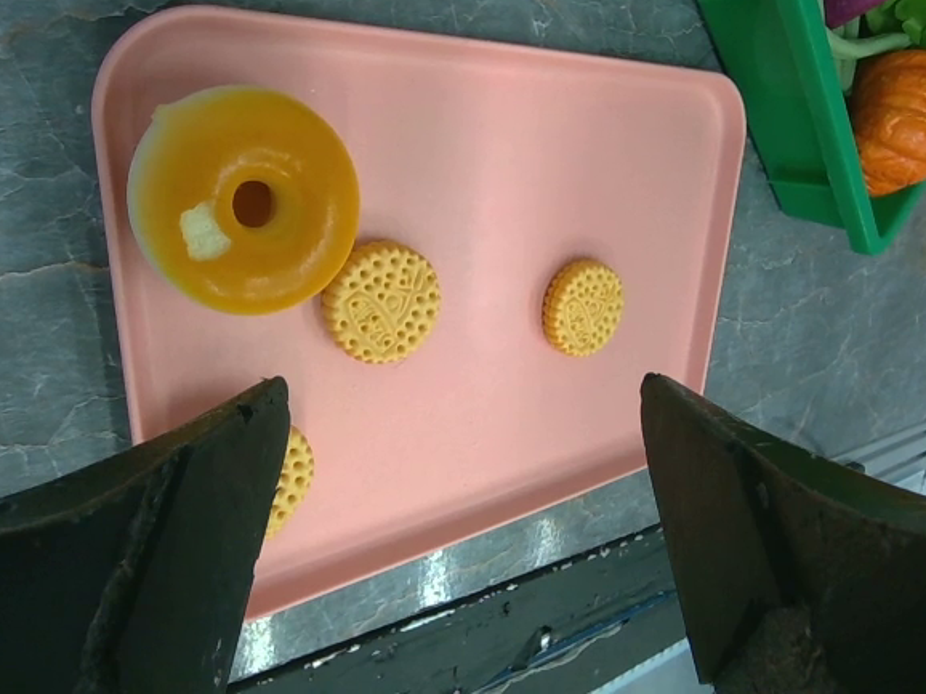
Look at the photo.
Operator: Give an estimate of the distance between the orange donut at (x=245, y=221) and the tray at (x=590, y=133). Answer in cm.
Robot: Approximately 16.8 cm
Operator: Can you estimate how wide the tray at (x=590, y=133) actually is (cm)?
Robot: Approximately 22.2 cm
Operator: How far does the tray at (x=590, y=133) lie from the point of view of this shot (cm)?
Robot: Approximately 28.9 cm
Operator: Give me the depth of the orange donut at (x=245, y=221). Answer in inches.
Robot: Approximately 7.4 in
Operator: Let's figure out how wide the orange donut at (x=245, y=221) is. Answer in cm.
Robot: Approximately 6.5 cm
